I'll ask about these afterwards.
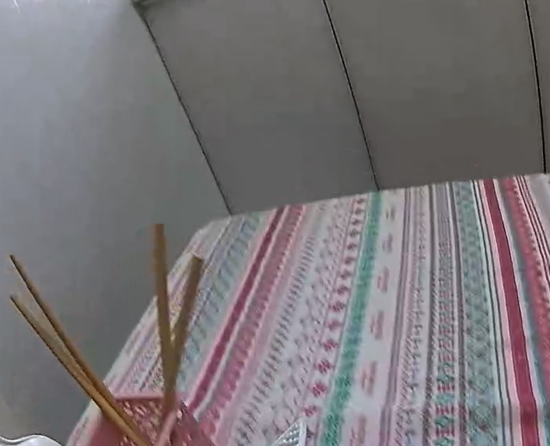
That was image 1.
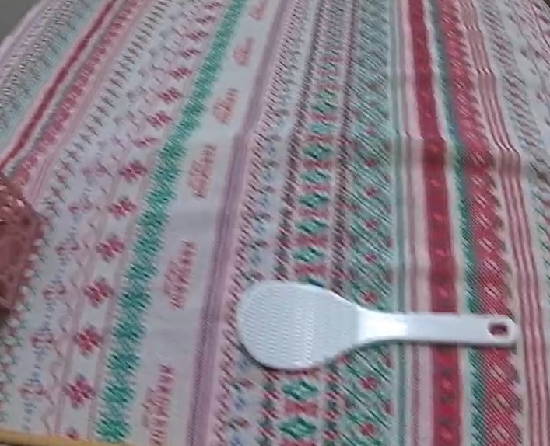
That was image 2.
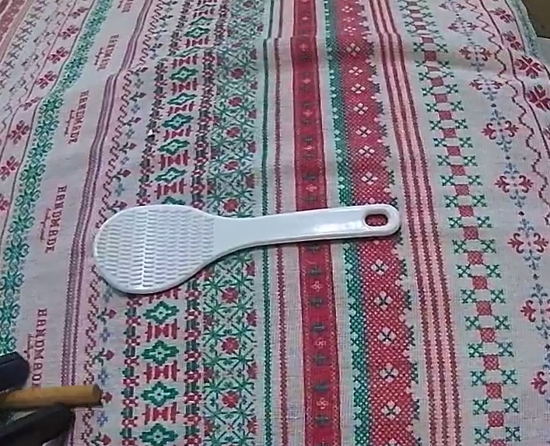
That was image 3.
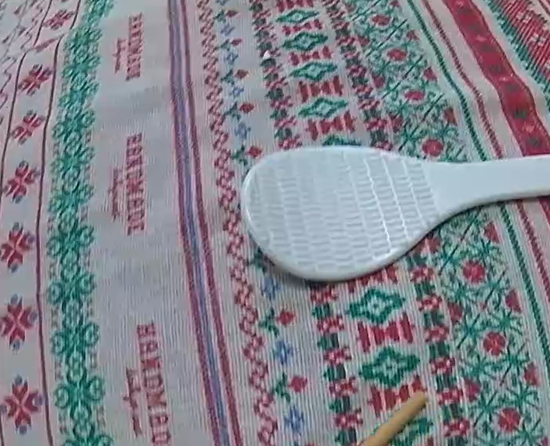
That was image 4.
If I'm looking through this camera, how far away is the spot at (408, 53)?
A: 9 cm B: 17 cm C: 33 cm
B
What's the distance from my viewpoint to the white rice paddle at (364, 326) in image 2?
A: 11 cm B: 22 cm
B
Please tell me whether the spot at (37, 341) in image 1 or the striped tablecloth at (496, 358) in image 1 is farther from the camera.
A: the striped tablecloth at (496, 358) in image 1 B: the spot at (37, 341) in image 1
B
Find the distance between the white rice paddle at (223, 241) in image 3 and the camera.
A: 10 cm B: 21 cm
B
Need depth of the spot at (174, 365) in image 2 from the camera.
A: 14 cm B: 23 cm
B
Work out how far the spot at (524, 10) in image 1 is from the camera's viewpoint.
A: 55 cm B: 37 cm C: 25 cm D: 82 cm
D
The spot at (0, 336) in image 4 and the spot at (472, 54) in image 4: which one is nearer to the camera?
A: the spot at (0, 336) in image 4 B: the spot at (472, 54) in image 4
A
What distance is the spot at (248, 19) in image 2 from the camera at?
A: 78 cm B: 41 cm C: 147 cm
B
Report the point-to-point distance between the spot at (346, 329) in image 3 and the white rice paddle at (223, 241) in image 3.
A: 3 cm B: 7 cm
B
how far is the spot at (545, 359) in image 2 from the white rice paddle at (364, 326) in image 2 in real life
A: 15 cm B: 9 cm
B
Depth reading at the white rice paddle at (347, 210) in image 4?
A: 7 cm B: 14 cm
B
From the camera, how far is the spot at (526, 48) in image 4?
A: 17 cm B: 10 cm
A
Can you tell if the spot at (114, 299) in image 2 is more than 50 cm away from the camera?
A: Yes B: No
B
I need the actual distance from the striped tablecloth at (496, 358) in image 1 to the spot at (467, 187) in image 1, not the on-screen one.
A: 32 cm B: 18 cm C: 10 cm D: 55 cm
A
